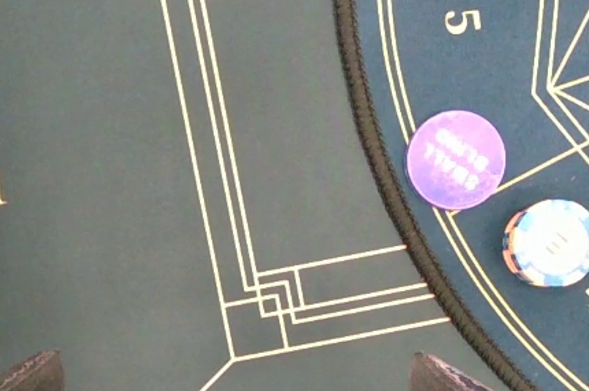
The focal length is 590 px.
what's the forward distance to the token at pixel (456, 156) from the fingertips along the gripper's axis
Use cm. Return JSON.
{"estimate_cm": 14.6}
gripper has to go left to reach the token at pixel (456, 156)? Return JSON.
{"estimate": false}
